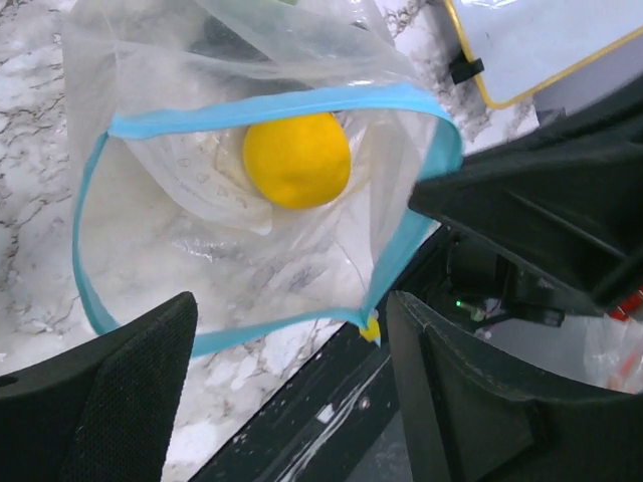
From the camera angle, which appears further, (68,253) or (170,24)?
(170,24)

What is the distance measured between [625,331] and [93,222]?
0.830m

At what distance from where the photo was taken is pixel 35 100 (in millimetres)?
229

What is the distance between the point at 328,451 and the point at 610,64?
1.849 ft

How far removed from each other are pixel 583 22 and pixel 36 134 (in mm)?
474

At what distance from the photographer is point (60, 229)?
0.240 m

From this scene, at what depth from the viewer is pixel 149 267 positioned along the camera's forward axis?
0.896 feet

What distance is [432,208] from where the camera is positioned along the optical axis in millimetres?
178

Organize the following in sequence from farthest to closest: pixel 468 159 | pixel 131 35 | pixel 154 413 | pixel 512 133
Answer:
pixel 512 133, pixel 131 35, pixel 468 159, pixel 154 413

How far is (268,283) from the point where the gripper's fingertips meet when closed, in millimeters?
186

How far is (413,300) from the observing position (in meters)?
0.135

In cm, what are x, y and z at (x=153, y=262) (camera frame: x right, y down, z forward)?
(-10.8, 1.4, 27.5)

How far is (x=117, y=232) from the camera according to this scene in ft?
0.851

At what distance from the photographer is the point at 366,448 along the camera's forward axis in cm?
41.1

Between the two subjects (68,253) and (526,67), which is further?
(526,67)

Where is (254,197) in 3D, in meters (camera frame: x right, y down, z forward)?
(-0.049, -0.032, 0.319)

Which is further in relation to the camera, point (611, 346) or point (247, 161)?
point (611, 346)

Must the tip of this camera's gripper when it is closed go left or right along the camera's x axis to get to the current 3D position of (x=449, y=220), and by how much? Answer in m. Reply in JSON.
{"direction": "right", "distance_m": 0.063}

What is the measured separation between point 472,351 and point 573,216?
99 mm

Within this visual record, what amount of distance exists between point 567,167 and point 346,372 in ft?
0.937

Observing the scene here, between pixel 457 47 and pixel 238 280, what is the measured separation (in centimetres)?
34.5

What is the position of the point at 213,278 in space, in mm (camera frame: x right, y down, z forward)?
(-76, 26, 303)

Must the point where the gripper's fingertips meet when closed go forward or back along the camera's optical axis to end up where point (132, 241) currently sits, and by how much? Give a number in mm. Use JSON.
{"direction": "forward", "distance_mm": 117}

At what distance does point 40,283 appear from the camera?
0.235 metres

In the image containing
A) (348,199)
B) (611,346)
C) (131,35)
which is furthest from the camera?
(611,346)

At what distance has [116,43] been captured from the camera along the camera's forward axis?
0.251 meters

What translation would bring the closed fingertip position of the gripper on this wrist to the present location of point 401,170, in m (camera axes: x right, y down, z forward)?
(0.043, -0.050, 0.033)
